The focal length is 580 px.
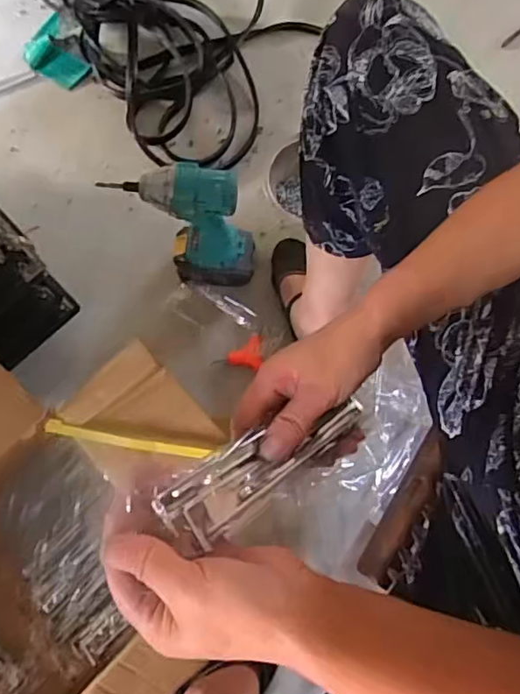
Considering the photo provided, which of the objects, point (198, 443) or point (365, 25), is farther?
point (198, 443)

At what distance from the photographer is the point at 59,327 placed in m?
0.883

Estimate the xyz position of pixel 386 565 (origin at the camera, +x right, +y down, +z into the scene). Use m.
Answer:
(0.121, 0.207, 0.565)

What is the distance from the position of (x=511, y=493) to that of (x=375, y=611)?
15.9 cm

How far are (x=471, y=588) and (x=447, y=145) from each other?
1.309ft

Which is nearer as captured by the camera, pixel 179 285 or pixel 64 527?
pixel 64 527

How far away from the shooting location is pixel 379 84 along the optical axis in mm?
519

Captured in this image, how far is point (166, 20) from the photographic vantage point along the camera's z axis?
1.079 metres

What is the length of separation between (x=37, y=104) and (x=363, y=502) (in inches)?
36.61

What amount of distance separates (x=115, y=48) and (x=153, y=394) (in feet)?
2.556

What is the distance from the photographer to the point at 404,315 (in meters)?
0.417

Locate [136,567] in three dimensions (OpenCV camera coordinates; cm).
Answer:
(-7.0, 12.3, 33.8)

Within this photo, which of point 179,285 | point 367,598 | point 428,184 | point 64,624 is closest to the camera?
point 367,598

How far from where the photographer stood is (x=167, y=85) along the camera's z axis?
41.63 inches

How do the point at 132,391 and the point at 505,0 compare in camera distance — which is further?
the point at 505,0

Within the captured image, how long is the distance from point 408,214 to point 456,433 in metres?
0.209

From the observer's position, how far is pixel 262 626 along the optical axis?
30.8 centimetres

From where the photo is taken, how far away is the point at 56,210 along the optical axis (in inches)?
39.55

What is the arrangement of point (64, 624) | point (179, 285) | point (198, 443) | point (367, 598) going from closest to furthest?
1. point (367, 598)
2. point (198, 443)
3. point (64, 624)
4. point (179, 285)

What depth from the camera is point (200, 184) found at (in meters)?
0.715

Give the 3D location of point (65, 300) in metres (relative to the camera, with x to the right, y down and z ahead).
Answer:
(-0.292, -0.072, 0.871)

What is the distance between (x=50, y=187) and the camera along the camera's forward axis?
1011mm

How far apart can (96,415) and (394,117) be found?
0.501 meters
